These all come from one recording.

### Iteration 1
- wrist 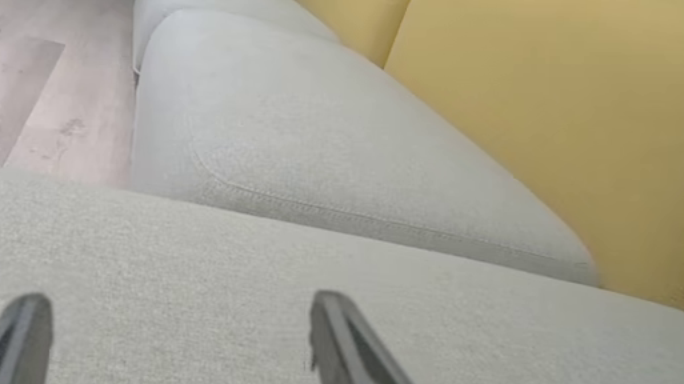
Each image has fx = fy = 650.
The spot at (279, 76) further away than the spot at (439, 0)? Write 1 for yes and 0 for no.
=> 0
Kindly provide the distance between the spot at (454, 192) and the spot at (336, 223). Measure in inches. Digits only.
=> 7.2

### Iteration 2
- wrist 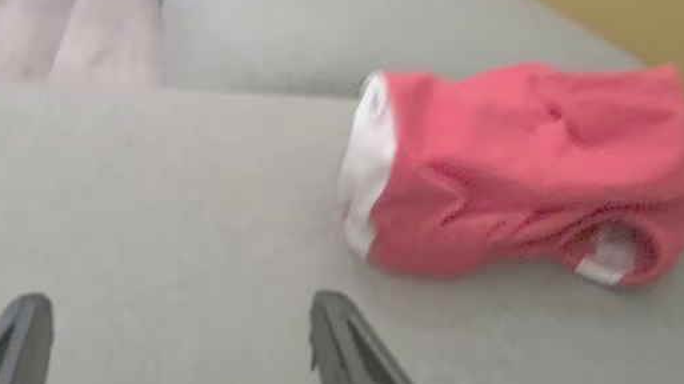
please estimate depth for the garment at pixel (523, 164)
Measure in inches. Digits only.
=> 12.5
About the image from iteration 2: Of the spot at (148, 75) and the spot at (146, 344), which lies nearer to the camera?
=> spot at (146, 344)
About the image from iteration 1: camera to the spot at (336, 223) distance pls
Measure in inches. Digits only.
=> 29.9
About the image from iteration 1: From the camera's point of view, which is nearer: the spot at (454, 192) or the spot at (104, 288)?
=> spot at (104, 288)
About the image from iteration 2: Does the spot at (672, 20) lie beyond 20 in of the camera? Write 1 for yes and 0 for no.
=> 1
